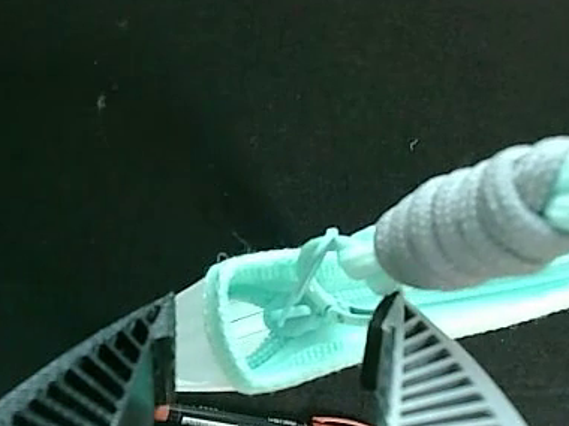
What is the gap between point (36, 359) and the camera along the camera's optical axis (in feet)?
0.987

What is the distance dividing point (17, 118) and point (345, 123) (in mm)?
170

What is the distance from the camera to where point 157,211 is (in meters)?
0.330

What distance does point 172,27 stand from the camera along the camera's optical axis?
13.59 inches

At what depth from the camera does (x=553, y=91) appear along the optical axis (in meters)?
0.425

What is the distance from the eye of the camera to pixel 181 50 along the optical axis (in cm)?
34.5

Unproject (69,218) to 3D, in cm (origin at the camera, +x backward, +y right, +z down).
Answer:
(-31.4, -10.1, 0.3)

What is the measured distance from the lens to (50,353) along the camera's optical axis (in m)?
0.303

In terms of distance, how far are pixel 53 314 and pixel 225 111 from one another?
13.2 centimetres

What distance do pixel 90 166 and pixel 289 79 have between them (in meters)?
0.116

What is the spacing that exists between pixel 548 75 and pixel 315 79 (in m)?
0.152

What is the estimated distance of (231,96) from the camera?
0.352 m

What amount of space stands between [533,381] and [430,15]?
0.214 m

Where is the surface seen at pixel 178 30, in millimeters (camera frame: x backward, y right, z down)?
(-346, -54, -94)

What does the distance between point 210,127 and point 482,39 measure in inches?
6.97

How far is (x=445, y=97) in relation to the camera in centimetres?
39.8

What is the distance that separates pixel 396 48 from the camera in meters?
0.391

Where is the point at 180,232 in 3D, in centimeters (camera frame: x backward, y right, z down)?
(-33.2, -5.1, 1.0)
